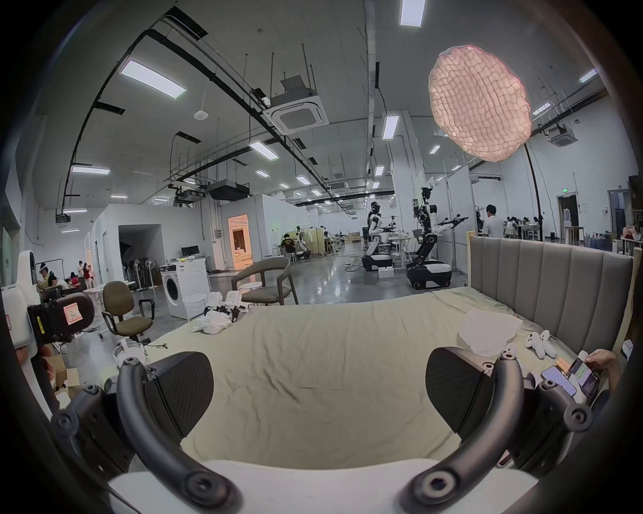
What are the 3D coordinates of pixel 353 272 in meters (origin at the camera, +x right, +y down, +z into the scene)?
(0.770, 0.359, 4.577)

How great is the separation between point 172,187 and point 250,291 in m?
6.80

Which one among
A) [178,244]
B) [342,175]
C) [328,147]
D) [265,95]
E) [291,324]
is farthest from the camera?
[342,175]

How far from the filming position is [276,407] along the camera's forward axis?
1.391 ft

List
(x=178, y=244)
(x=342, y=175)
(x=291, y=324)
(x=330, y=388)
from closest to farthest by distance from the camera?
1. (x=330, y=388)
2. (x=291, y=324)
3. (x=178, y=244)
4. (x=342, y=175)

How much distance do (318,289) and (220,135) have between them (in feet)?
21.01

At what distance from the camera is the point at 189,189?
20.207 ft

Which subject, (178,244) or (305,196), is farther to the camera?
(305,196)

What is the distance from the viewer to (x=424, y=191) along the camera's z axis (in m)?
2.56

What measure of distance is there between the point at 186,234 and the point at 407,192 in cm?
850.1

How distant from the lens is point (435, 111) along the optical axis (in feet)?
3.35

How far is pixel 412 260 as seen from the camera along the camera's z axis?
109.44 inches

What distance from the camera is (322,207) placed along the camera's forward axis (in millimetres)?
8126

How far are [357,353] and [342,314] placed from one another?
1.344ft

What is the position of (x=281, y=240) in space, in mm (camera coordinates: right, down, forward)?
(-1679, -704, 7717)

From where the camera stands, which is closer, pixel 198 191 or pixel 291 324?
pixel 291 324

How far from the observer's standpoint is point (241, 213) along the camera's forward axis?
24.506 feet

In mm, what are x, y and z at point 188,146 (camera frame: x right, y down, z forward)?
(-5139, -4292, 5339)

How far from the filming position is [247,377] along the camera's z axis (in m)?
0.56

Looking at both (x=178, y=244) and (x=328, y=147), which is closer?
(x=178, y=244)

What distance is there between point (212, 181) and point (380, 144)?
698.8 cm

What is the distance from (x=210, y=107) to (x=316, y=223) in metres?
6.08

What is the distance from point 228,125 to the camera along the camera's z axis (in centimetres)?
491.8
